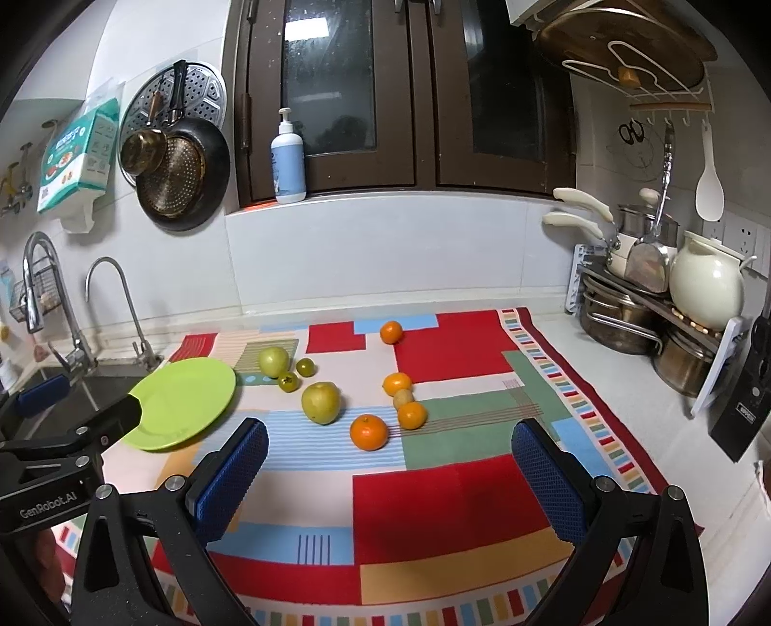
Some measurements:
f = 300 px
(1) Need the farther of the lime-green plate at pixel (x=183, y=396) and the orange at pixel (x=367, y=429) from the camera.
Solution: the lime-green plate
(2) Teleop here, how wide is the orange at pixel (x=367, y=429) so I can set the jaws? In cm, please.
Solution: about 4.1cm
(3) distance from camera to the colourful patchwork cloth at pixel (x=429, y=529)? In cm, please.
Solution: about 22.2cm
